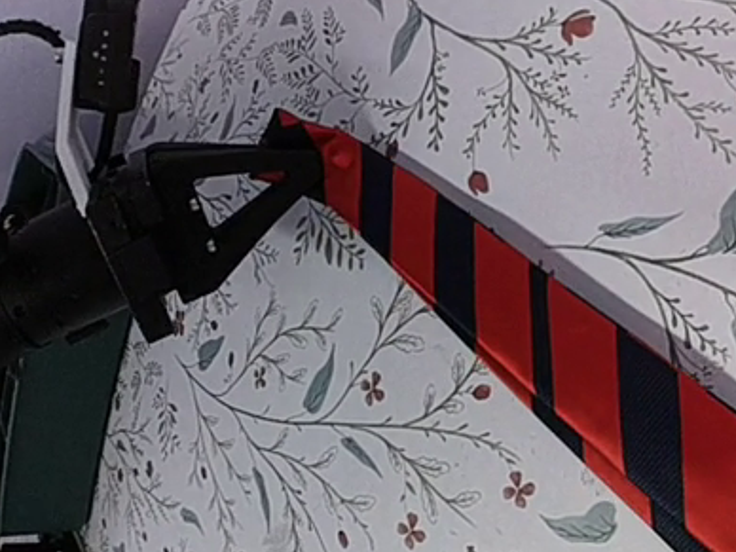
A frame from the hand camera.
Relative to the camera, the spot at column 680, row 257 sits at a depth of 18.5 cm.
The distance separating the spot at column 112, row 422 and the spot at column 266, row 368 is roughly 22.2 cm.
The spot at column 524, row 477 sits 21.0 cm from the camera.
Depth-wise, of the spot at column 668, row 52 and the spot at column 207, row 395, the nearer is the spot at column 668, row 52.
Of the spot at column 230, row 492 and the spot at column 112, row 422, the one in front from the camera's view is the spot at column 230, row 492.
The camera is separated from the spot at column 266, row 368 by 33.5 cm.
Straight-line distance, the spot at column 524, row 477 to the spot at column 230, row 492: 19.3 cm.
